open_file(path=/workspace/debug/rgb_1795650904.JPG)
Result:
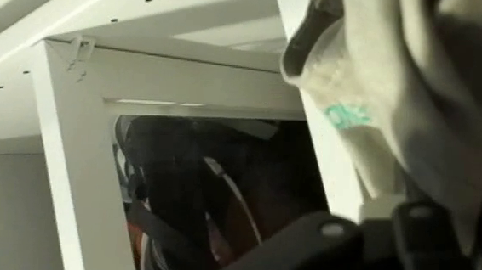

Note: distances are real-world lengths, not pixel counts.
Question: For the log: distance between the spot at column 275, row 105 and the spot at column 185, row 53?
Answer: around 0.119 m

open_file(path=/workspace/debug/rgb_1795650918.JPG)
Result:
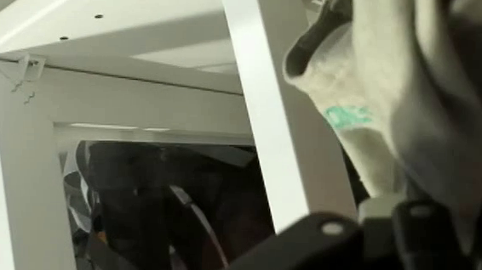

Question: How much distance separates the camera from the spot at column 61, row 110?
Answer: around 0.406 m

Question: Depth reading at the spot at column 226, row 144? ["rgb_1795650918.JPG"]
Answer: around 0.533 m

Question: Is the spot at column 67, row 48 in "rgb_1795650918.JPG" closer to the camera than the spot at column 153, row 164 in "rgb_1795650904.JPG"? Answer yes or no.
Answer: yes

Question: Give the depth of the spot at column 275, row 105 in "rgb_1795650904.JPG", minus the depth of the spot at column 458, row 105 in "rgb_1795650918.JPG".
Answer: 0.435 m

